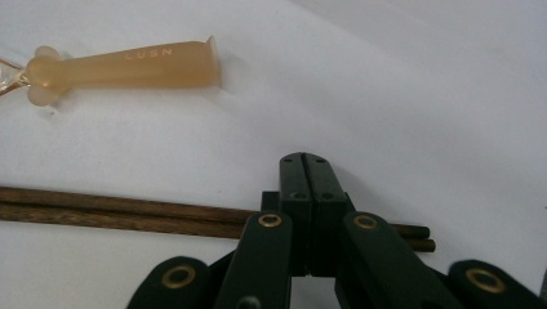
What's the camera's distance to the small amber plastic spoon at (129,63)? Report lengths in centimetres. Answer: Roughly 11 cm
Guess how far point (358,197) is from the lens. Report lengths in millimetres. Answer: Roughly 117 mm
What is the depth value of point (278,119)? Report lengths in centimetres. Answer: Roughly 12 cm
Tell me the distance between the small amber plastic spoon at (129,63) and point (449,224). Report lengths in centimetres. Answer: Roughly 15 cm
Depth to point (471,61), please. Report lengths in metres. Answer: Roughly 0.14 m
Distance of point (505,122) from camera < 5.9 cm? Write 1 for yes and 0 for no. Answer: 0
